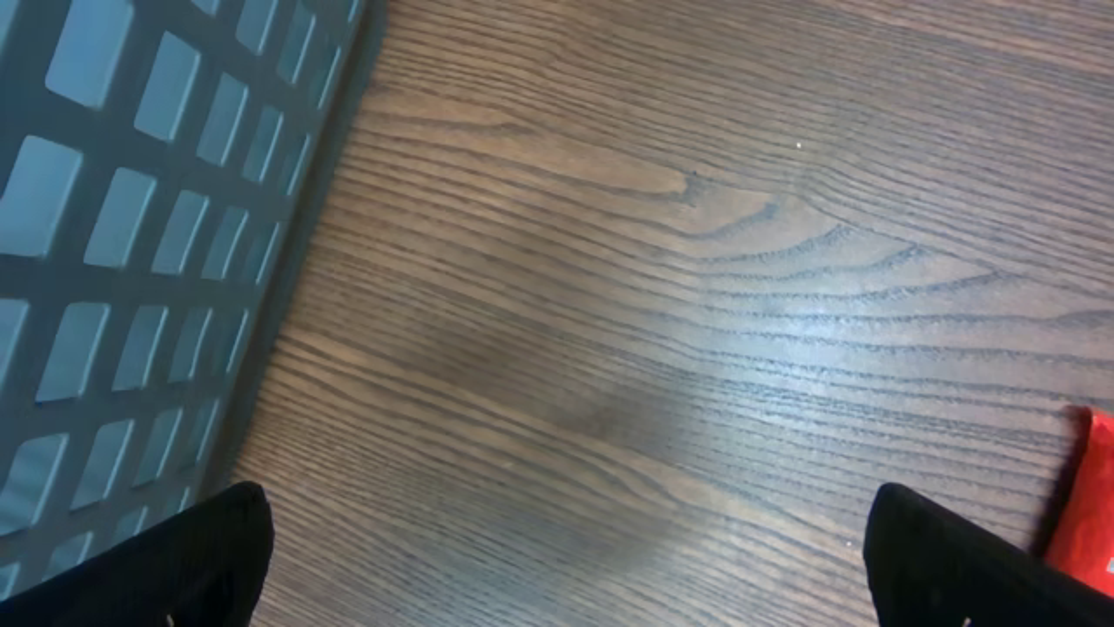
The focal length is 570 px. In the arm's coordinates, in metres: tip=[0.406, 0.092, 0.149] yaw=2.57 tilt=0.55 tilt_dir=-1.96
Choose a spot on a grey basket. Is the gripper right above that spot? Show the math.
Grey basket: at (180, 101)
Where the gripper would land: (595, 420)
Offset right in the image ≈ -0.108 m
Offset up in the image ≈ 0.094 m
Image right, in the arm's axes = (cos(yaw), sin(yaw)) = (cos(2.57), sin(2.57)) = (-0.841, 0.541)
Image up, in the arm's axes = (-sin(yaw), cos(yaw)) = (-0.541, -0.841)
Move = offset right × image right + offset up × image up = -0.108 × (-0.841, 0.541) + 0.094 × (-0.541, -0.841) = (0.040, -0.137) m
Target = tip + move = (0.406, 0.092) + (0.040, -0.137) = (0.446, -0.045) m
Distance to move = √(0.040² + (-0.137)²) = 0.143 m
Lined up (within 0.02 m)? 0.143 ≥ 0.02, so no
